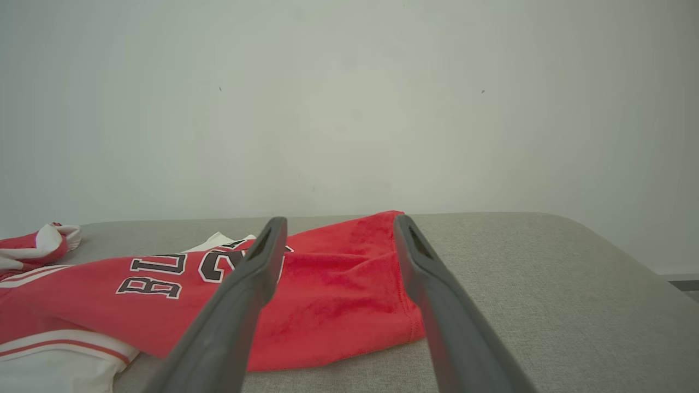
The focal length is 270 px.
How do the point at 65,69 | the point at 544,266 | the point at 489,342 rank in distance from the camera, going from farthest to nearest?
the point at 65,69
the point at 544,266
the point at 489,342

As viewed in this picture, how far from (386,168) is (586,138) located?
434 millimetres

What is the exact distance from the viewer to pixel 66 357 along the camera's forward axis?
0.705 feet

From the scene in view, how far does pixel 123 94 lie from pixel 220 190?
313 mm

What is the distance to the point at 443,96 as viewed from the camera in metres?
0.558

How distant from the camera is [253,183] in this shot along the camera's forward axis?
0.671 metres

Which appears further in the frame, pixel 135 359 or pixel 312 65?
pixel 312 65

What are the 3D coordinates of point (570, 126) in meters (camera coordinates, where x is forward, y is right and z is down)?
(0.555, 0.470, -0.192)

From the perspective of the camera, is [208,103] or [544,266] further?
[208,103]

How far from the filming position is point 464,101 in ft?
1.829

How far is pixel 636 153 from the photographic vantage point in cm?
55.9

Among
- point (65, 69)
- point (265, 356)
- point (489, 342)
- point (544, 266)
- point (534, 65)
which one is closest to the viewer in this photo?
point (489, 342)

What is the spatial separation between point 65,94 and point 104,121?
4.65 inches

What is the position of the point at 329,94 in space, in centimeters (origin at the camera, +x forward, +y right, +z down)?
(57.7, -4.6, -26.5)

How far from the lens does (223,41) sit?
1.826ft

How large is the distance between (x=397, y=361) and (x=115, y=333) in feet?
0.794

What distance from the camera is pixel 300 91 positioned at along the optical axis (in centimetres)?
58.0

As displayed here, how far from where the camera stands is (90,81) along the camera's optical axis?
0.612 meters

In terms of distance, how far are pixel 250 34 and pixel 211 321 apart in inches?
25.73

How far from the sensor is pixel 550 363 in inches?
8.28

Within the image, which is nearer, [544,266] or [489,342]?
[489,342]

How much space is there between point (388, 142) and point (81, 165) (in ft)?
2.697

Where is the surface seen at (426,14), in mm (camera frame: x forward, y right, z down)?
(506, 146, -391)
